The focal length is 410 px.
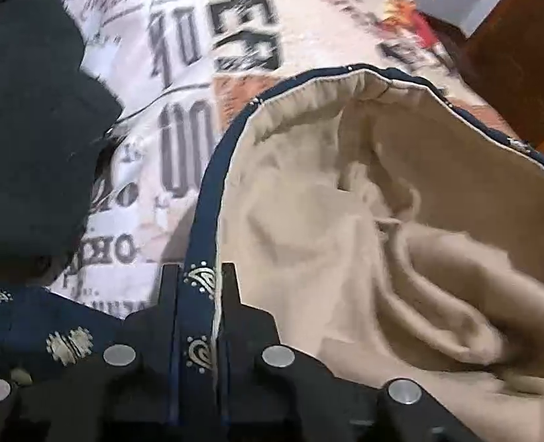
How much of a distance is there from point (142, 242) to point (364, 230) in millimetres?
103

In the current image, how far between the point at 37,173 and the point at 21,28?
0.13 metres

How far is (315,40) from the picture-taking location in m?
0.24

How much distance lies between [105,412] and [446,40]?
7.666 feet

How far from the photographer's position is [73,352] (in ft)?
0.40

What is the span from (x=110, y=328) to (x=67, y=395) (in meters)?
0.08

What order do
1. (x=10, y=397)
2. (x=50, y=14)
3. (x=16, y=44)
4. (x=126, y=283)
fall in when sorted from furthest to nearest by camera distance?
(x=50, y=14) → (x=16, y=44) → (x=126, y=283) → (x=10, y=397)

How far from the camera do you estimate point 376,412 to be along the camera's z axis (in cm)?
7.2

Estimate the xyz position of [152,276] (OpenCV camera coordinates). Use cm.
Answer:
(-5.1, 2.5, 17.0)

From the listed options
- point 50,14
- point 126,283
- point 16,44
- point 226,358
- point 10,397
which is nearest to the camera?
point 10,397

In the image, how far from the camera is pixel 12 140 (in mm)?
154

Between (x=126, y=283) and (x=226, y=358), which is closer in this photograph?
(x=226, y=358)

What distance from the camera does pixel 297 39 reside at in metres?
0.24

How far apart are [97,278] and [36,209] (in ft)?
0.14

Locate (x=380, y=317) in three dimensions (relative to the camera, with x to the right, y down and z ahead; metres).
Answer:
(0.051, 0.045, 0.182)

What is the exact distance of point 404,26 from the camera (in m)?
0.50

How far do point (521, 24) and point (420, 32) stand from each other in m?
1.69

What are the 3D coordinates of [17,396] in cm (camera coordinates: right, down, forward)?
(-4.6, 3.5, 6.1)

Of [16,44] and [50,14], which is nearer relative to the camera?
[16,44]

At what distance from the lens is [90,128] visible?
0.18 metres

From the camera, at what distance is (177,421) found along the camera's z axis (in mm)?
67

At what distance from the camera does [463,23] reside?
6.358 ft

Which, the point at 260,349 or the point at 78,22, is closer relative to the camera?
the point at 260,349
